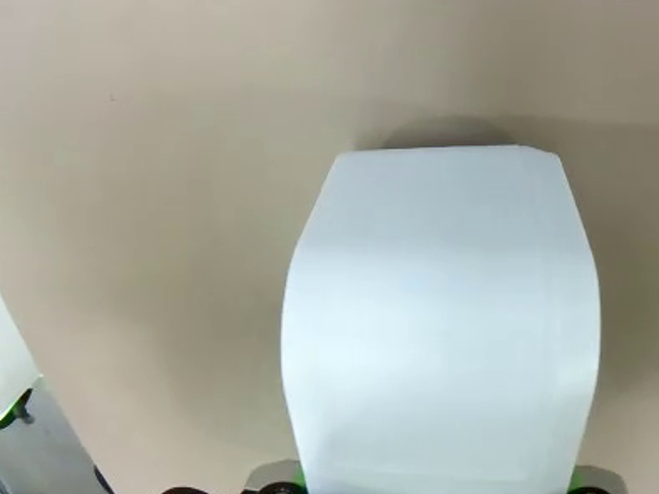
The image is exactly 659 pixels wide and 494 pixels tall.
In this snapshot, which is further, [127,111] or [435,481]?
[127,111]

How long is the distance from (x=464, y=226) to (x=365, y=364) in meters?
0.025

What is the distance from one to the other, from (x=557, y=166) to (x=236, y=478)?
0.749 feet

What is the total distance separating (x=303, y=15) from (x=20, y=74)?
0.339 ft

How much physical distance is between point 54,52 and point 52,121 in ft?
0.081

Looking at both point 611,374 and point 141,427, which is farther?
point 141,427

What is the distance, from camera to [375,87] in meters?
0.143

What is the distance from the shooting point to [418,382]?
0.084 m

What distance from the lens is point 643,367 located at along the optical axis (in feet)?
0.527

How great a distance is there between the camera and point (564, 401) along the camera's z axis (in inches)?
3.17

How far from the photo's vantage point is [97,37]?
0.160 meters

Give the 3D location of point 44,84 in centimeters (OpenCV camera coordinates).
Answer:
(-9.2, -5.1, 17.7)

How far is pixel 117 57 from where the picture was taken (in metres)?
0.162

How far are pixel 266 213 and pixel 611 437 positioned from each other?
134mm

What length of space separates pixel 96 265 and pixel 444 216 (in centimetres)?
16.3

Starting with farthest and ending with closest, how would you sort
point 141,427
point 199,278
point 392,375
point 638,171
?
1. point 141,427
2. point 199,278
3. point 638,171
4. point 392,375

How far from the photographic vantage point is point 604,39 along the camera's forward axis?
0.382 feet

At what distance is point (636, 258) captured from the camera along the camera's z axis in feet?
0.467

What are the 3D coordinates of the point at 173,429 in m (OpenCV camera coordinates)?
(-0.073, 0.083, 0.267)

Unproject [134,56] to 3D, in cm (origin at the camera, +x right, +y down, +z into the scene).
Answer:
(-5.5, -5.3, 16.0)

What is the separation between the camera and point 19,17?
0.166 meters

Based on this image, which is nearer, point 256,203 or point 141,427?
point 256,203

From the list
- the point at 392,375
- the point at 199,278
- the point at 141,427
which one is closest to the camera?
the point at 392,375
